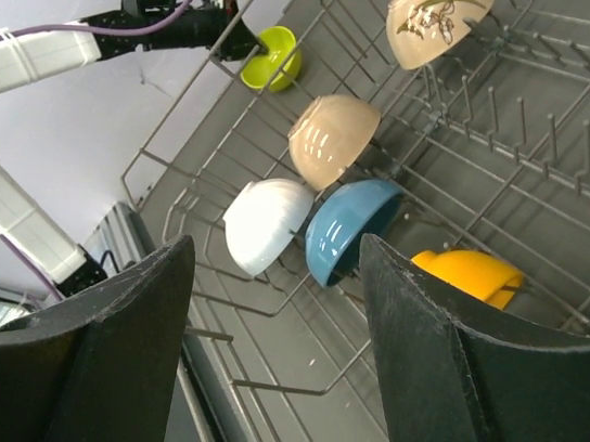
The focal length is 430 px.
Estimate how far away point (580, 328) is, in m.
0.325
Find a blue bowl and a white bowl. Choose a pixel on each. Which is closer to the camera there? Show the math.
Blue bowl: at (363, 208), depth ≈ 35.6 cm
White bowl: at (269, 211), depth ≈ 44.3 cm
Compare the depths: 35.6 < 44.3
Answer: blue bowl
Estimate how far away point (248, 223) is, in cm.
44.9
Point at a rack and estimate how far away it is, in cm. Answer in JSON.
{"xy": [529, 85], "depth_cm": 44.4}
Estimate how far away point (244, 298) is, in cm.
57.9
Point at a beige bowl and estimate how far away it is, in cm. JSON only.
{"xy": [428, 9], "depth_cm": 42.2}
